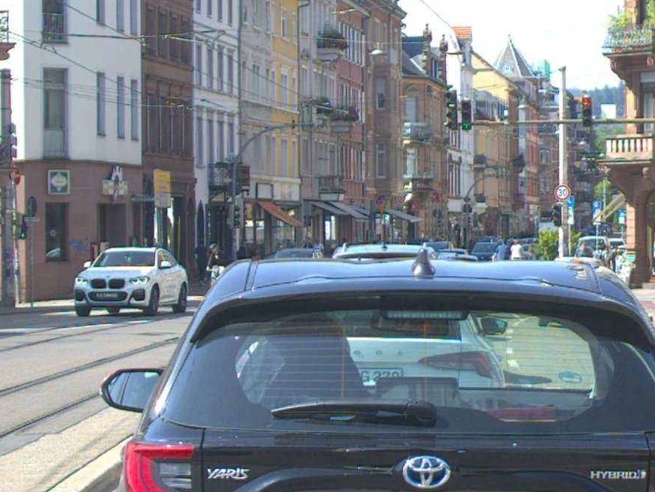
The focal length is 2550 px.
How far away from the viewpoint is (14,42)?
247 feet

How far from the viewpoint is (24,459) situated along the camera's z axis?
17.4 meters

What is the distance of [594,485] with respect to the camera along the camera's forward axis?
19.5 ft

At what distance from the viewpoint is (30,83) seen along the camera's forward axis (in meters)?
78.8
